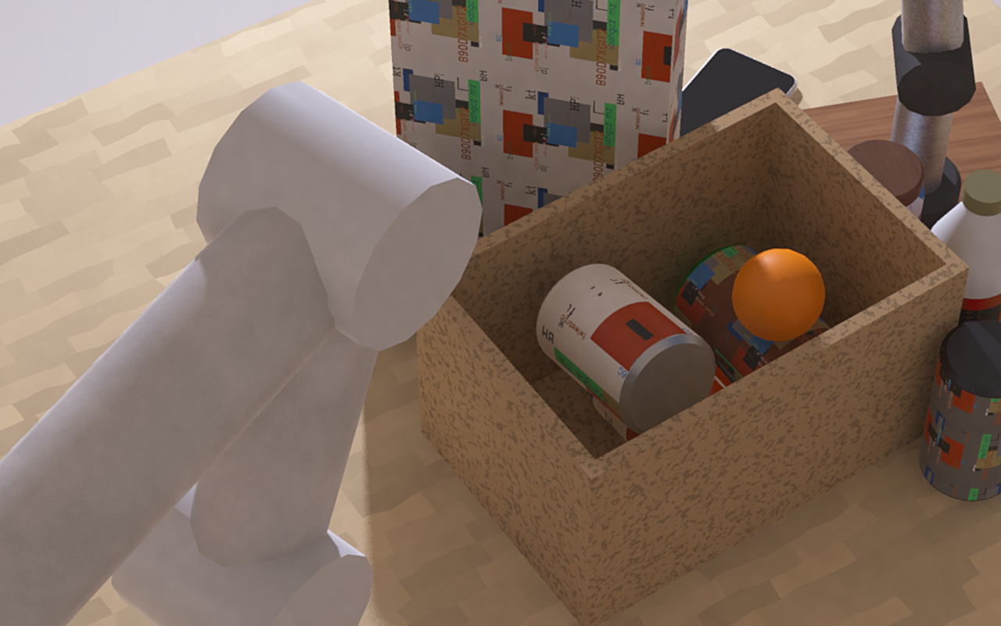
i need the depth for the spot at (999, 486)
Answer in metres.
Approximately 1.69 m

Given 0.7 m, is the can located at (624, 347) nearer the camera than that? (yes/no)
No

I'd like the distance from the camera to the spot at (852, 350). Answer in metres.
Approximately 1.59 m

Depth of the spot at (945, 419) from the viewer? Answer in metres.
Approximately 1.65 m

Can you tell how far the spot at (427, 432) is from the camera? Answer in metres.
Approximately 1.73 m

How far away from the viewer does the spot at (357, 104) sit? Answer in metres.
Approximately 1.95 m

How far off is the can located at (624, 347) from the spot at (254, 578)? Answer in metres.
Approximately 0.32 m

